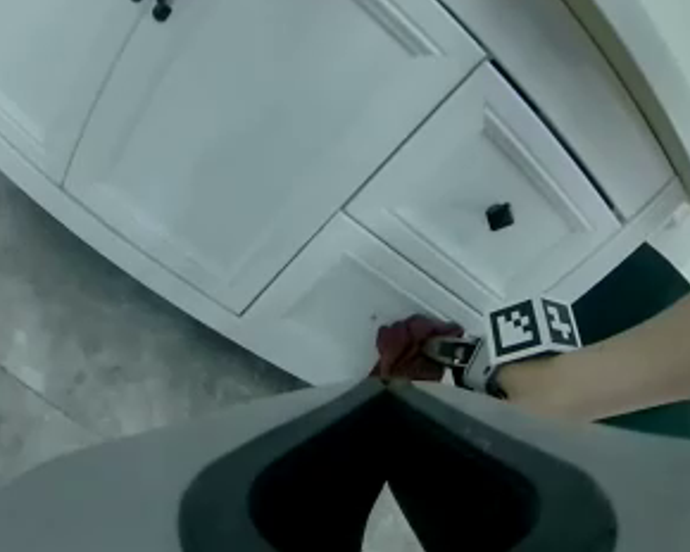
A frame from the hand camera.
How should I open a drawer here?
Grip its dark knob and pull it straight out gently.
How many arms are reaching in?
There is one arm reaching in.
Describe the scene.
A white cabinet with panelled doors and drawers stands on a grey floor. A person's arm reaches in from the right, with a black-and-white patterned marker at the wrist and a dark red cloth by the lower drawer. Dark gripper jaws fill the bottom of the view.
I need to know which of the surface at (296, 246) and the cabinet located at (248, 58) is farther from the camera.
the surface at (296, 246)
